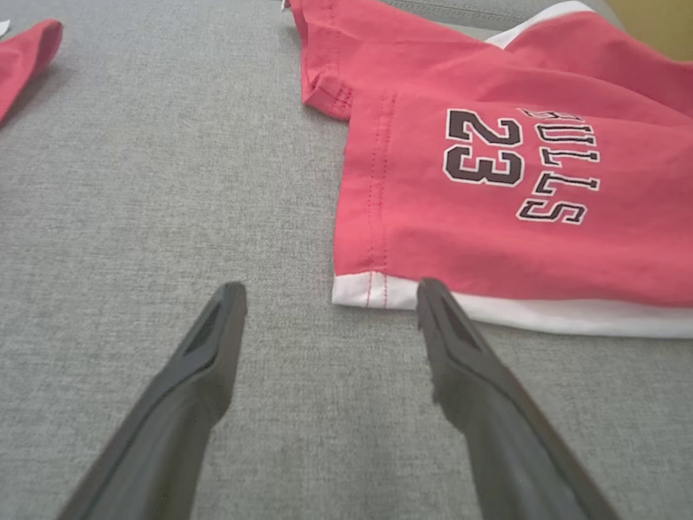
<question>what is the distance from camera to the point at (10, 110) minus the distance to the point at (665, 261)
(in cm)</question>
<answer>about 2.6 cm</answer>
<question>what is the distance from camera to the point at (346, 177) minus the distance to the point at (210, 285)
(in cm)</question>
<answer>about 3.3 cm</answer>
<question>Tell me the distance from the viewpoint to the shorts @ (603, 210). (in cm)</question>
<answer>about 17.5 cm</answer>
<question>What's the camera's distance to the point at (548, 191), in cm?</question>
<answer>about 17.5 cm</answer>
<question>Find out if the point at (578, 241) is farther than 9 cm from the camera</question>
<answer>yes</answer>
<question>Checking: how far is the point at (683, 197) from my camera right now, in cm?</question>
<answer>about 17.7 cm</answer>
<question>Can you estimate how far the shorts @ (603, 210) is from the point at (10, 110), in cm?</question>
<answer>about 25.9 cm</answer>
